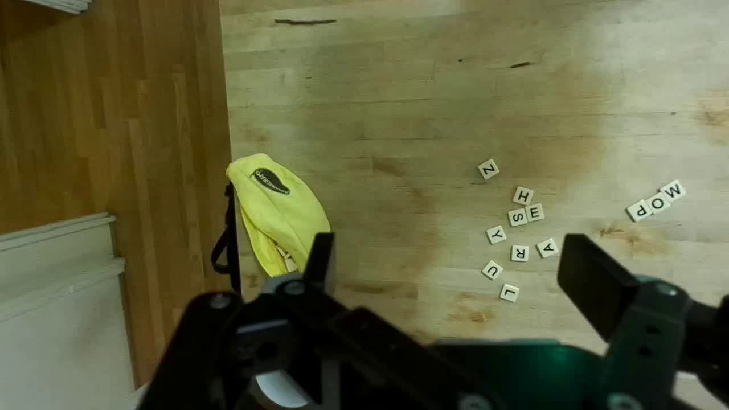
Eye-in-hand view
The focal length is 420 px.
Prompt: From the viewpoint of this shot, is point (62, 214) under 30 inches away?
A) Yes B) No
Response: B)

Prompt: Report the depth value at point (535, 184).
A) 19.3 inches B) 13.1 inches
Response: A)

Prompt: Depth ordering question: point (169, 25) in front of point (466, 222) relative to the camera?
A) No B) Yes
Response: A)

Prompt: Could you estimate how far point (491, 134) is from the camera?
A) 19.4 inches B) 39.9 inches
Response: A)

Prompt: what is distance of point (298, 67) to the camera
A) 9.9 inches B) 21.2 inches C) 2.2 inches D) 4.6 inches
Response: B)

Prompt: Can you tell how far point (492, 137) is from the camera?
A) 11.0 inches B) 19.4 inches
Response: B)

Prompt: How far do you reckon point (492, 137) is from point (298, 67)?
A) 10.3 inches B) 21.9 inches
Response: A)

